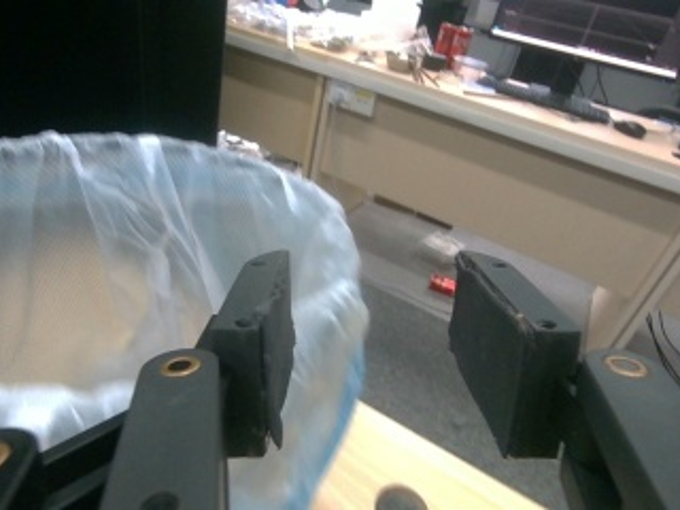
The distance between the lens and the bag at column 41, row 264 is 11.6 in.
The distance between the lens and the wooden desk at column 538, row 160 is 53.1 in.
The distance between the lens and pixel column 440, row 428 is 50.7 in.
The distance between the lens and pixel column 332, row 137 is 65.5 in.
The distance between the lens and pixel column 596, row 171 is 50.6 in.
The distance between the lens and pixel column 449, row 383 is 56.2 in.
